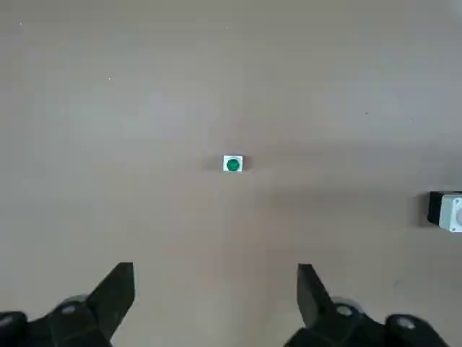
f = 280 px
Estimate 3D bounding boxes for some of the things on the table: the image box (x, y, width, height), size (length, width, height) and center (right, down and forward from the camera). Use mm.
- white cube with green button: [223, 155, 20, 17], [35, 28, 75], [5, -22, 560] mm

